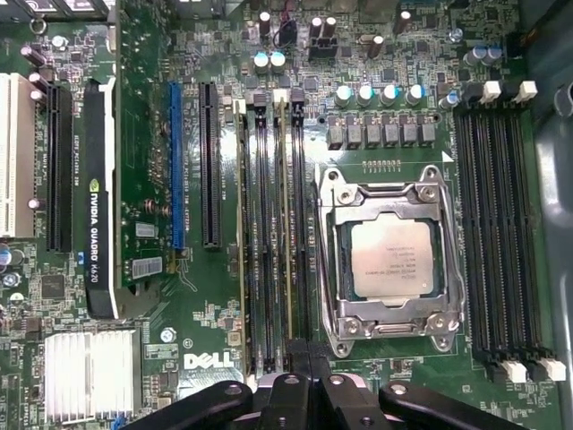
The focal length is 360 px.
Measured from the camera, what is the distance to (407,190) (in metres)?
0.194

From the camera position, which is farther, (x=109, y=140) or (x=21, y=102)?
(x=21, y=102)

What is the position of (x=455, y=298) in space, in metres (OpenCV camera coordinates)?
(0.092, 0.043, 0.192)

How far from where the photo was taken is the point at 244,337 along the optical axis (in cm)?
17.7

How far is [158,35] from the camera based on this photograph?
171mm

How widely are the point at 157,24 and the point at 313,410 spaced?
0.180 metres

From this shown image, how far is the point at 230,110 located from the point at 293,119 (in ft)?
0.120

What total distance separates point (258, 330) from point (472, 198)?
0.139 m

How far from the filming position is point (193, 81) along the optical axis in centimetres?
20.1

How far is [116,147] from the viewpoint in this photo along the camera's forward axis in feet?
0.413

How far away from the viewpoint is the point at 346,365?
19.1 cm

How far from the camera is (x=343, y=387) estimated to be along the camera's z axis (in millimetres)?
111

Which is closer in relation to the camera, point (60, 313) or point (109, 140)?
point (109, 140)

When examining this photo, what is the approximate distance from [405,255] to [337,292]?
41mm

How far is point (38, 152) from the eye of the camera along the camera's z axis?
19.5cm

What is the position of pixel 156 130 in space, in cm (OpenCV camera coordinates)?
(-6.0, -4.1, 16.2)

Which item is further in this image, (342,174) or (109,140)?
(342,174)
